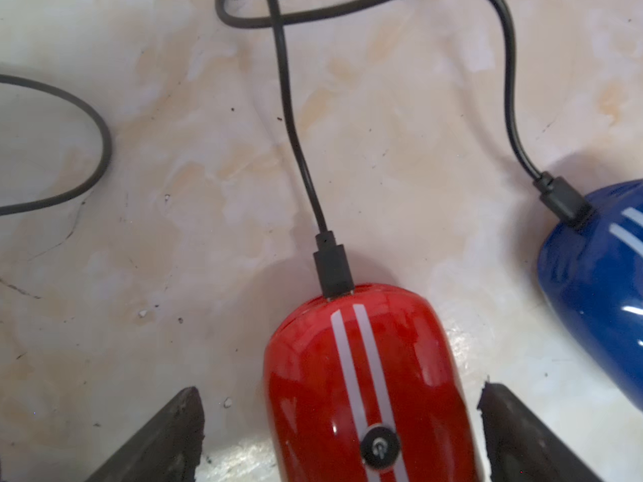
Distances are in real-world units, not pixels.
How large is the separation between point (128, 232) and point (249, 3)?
8.5 cm

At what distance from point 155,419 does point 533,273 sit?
0.128m

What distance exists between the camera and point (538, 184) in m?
0.109

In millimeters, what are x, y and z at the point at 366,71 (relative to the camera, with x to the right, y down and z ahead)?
(16, -57, 118)

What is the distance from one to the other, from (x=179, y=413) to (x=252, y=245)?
0.050 meters

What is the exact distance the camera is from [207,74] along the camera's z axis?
115 mm

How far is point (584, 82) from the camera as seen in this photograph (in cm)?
12.2

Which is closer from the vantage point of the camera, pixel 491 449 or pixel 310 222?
pixel 491 449

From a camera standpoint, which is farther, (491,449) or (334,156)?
(334,156)

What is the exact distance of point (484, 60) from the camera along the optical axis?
120 millimetres

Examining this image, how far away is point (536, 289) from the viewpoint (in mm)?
124

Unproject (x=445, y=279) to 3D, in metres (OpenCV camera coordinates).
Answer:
(0.045, 0.013, 0.121)

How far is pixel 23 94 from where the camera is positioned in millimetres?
113

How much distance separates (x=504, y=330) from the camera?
0.404ft

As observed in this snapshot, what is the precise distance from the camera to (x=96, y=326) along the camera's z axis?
0.116m

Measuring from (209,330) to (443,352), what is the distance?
2.96 inches

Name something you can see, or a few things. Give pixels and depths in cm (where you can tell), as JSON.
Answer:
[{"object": "red electric shaver", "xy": [368, 399], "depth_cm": 8.3}, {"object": "black cable plug", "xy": [334, 268]}]
